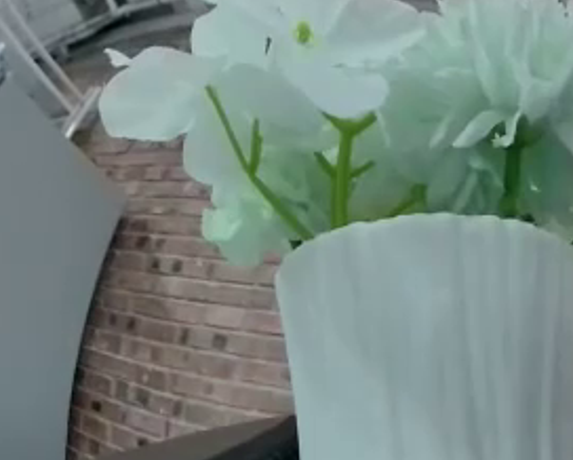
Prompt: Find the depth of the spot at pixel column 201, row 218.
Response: The camera is 1001 millimetres from the spot at pixel column 201, row 218.

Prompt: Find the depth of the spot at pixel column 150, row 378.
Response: The camera is 832 millimetres from the spot at pixel column 150, row 378.

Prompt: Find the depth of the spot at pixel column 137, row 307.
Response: The camera is 941 millimetres from the spot at pixel column 137, row 307.

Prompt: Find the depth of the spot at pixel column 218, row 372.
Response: The camera is 776 millimetres from the spot at pixel column 218, row 372.

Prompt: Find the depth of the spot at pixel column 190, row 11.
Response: The camera is 1752 millimetres from the spot at pixel column 190, row 11.

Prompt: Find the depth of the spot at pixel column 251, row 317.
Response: The camera is 807 millimetres from the spot at pixel column 251, row 317.

